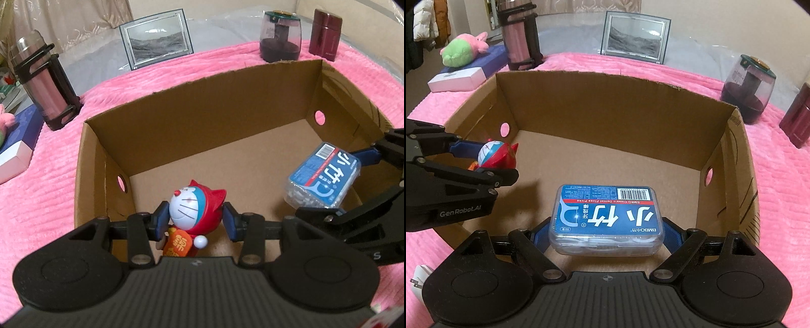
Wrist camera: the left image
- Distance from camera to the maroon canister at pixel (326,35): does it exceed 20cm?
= Yes
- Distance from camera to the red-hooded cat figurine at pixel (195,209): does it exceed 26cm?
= No
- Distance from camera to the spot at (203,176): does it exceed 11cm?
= Yes
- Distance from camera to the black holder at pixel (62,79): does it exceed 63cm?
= No
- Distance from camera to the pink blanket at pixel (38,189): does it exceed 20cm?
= Yes
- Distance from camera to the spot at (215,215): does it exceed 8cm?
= Yes
